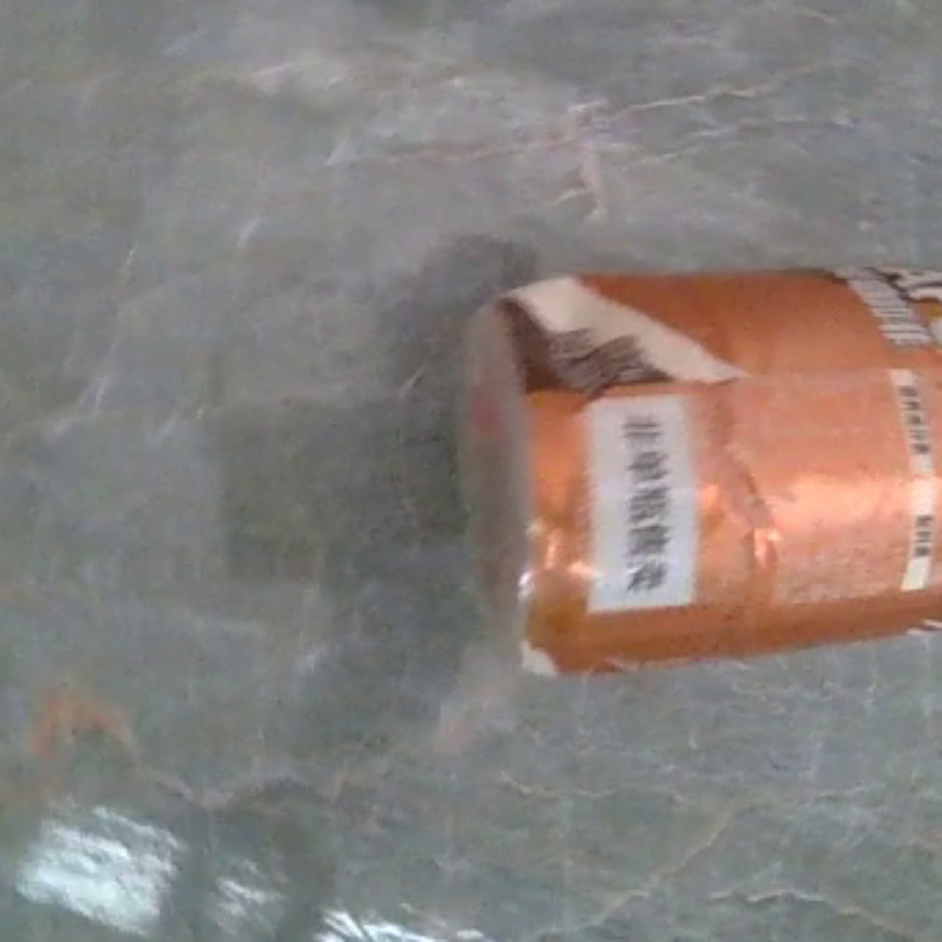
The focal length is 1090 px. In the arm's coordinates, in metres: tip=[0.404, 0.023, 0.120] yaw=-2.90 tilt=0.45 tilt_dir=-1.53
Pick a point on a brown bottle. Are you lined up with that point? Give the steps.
Brown bottle: pixel (723, 464)
Going straight down, the gripper lands at: (465, 524)
Gap right in the picture ~ 0.031 m
Gap up in the picture ~ 0.018 m
Picture right, in the arm's axes = (cos(yaw), sin(yaw)) = (cos(-2.90), sin(-2.90)) = (-0.971, -0.239)
Picture up, in the arm's axes = (-sin(yaw), cos(yaw)) = (0.239, -0.971)
Move = gap right * picture right + gap up * picture up = 0.031 * (-0.971, -0.239) + 0.018 * (0.239, -0.971) = (-0.026, -0.025) m
Target = tip + move = (0.404, 0.023) + (-0.026, -0.025) = (0.378, -0.002) m
Distance to move = sqrt((-0.026)**2 + (-0.025)**2) = 0.036 m
Lined up (within 0.02 m)? 0.036 >= 0.02, so no
